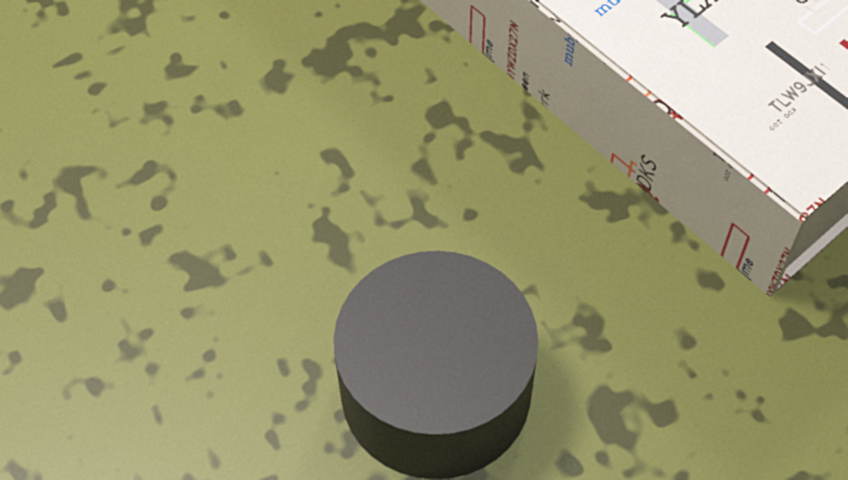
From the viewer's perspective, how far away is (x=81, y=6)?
331 mm

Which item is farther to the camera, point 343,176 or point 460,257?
point 343,176

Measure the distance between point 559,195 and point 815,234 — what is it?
55 mm

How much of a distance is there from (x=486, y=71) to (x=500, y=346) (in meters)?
0.09

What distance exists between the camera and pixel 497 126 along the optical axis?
31.2 cm

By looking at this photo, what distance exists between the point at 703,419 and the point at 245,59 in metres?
0.13

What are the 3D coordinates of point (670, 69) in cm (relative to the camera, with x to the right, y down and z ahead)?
(5.0, -3.5, 28.1)

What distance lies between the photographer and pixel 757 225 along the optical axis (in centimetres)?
27.6

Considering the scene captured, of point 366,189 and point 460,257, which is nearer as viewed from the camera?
point 460,257

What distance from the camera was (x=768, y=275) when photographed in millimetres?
284

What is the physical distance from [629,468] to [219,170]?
11.1 centimetres

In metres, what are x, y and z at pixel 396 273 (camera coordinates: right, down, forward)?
(-0.005, 0.006, 0.266)

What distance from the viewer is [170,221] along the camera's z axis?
300 mm

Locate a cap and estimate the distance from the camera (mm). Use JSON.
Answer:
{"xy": [436, 363], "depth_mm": 256}

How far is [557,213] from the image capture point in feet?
0.98

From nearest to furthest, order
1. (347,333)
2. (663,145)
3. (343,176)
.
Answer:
(347,333), (663,145), (343,176)

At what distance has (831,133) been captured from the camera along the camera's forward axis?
0.894ft

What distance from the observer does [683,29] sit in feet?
0.94
